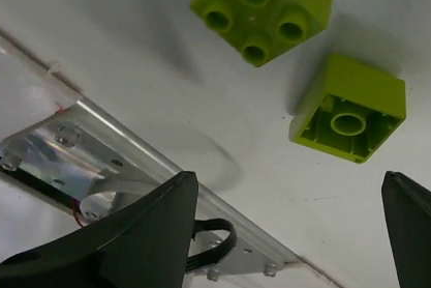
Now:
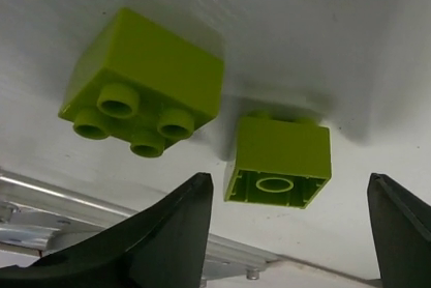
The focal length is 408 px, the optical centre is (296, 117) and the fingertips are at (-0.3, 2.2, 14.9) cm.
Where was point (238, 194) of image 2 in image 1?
[311, 130]
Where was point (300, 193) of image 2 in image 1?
[365, 141]
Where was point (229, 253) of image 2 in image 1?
[253, 239]
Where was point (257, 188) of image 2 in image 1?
[330, 126]
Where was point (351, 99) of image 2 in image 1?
[428, 58]
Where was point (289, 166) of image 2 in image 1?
[369, 99]
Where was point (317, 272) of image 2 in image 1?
[331, 286]
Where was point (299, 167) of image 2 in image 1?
[378, 101]
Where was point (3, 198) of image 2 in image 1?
[75, 121]
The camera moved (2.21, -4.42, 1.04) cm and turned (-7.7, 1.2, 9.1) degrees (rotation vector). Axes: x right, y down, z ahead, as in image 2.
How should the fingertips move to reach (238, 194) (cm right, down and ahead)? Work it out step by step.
Match in image 1: (311, 130)
Lens distortion: small
Without the rotation = (311, 130) rotated by (7.7, -1.2, -9.1) degrees = (300, 73)
Shift in y = 73 - 194 = -121 px
Pixels from centre = 73 - 117 = -44 px
Depth = (focal length * move down - pixels from centre * move ahead) / shift = (408 * (-4.42) - (-44) * 1.04) / (-121) = (-1803.36 - (-45.76)) / (-121) = -1757.6 / (-121) = 14.5 cm
Right of the camera = (x - centre x) * depth / focal length = (238 - 296) * 14.5 / 408 = -2.1 cm
Down from the camera = (y - centre y) * depth / focal length = (194 - 117) * 14.5 / 408 = 2.7 cm
Offset = (right, down, depth) - fingertips = (-2.1, 2.7, 14.5) - (-0.3, 2.2, 14.9) = (-1.8, 0.5, -0.4) cm
If I closed now, would that point be between the fingertips? yes
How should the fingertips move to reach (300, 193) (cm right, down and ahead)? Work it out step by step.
Match in image 1: (365, 141)
Lens distortion: small
Without the rotation = (365, 141) rotated by (7.7, -1.2, -9.1) degrees = (355, 76)
Shift in y = 76 - 193 = -117 px
Pixels from centre = 76 - 117 = -41 px
Depth = (focal length * move down - pixels from centre * move ahead) / shift = (408 * (-4.42) - (-41) * 1.04) / (-117) = (-1803.36 - (-42.64)) / (-117) = -1760.72 / (-117) = 15.0 cm
Right of the camera = (x - centre x) * depth / focal length = (300 - 296) * 15.0 / 408 = 0.1 cm
Down from the camera = (y - centre y) * depth / focal length = (193 - 117) * 15.0 / 408 = 2.8 cm
Offset = (right, down, depth) - fingertips = (0.1, 2.8, 15.0) - (-0.3, 2.2, 14.9) = (0.4, 0.6, 0.1) cm
If I closed now, would that point be between the fingertips? yes
